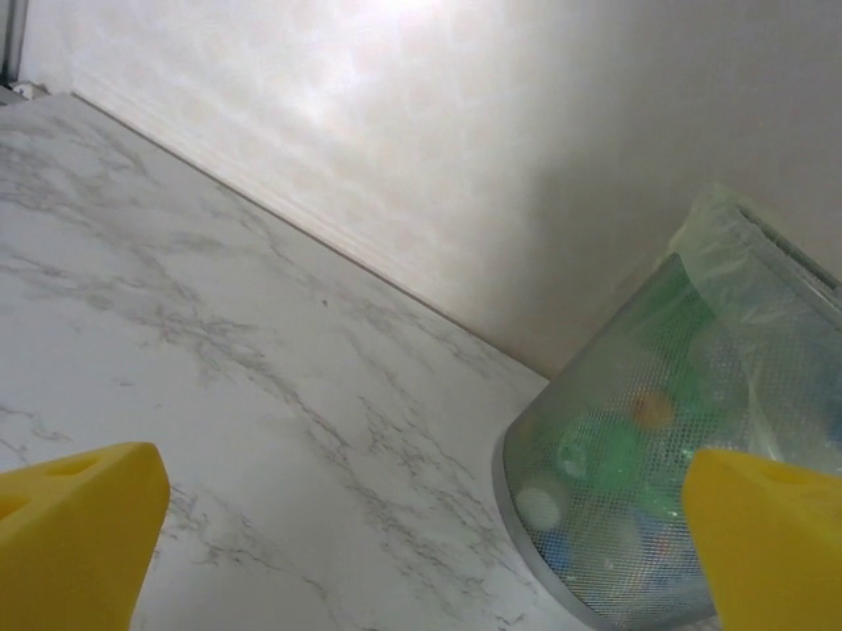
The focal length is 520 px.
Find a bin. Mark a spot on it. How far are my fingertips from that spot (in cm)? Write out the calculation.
Where the fingertips would meet: at (424, 473), depth ≈ 9.5 cm
Bin: at (658, 447), depth ≈ 33.2 cm
Forward = object depth - fingertip depth = 33.2 - 9.5 = 23.7 cm
Right of the fingertips ≈ 15.4 cm
Down from the fingertips ≈ 5.8 cm
Total distance = √(forward² + right² + down²) = √(23.7² + 15.4² + 5.8²) = 28.9 cm
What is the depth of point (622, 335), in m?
0.391
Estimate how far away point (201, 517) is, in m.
0.301
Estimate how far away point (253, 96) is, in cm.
50.4
